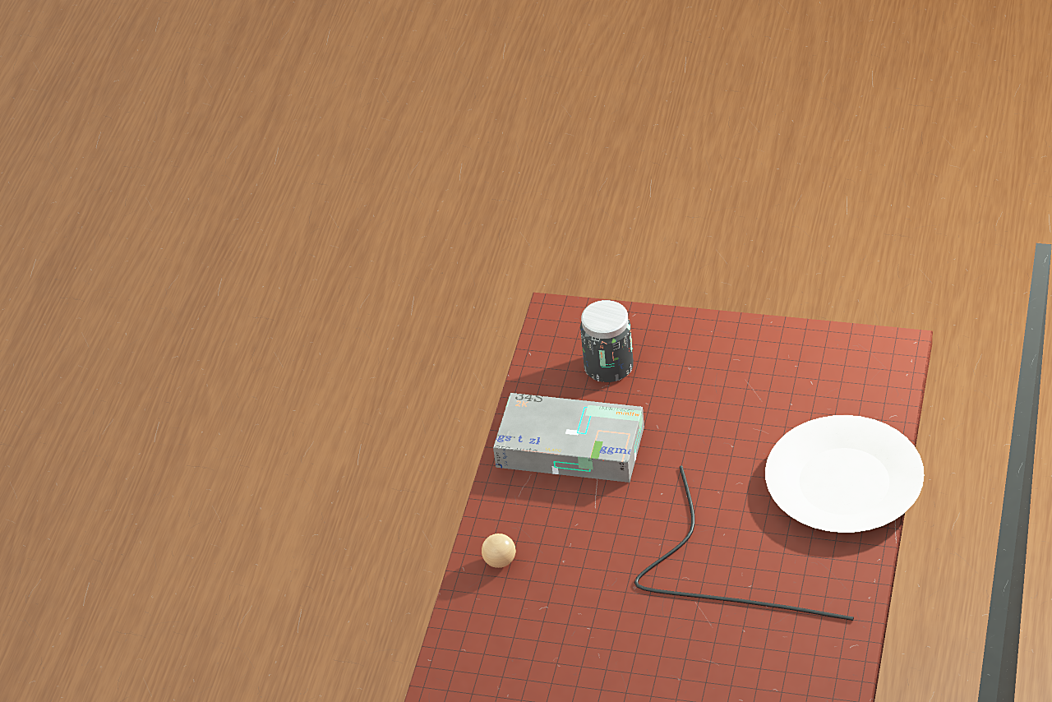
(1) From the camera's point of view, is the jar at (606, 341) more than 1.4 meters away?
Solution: Yes.
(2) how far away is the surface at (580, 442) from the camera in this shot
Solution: 3.35 meters.
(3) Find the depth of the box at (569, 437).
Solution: 3.35 meters.
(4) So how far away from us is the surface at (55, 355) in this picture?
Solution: 4.84 meters.
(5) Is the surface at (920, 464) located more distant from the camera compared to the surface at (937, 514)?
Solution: No.
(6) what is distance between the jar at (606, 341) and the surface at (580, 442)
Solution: 0.15 meters.
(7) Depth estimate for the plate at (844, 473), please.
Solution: 3.32 meters.
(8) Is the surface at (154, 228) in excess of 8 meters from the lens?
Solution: No.
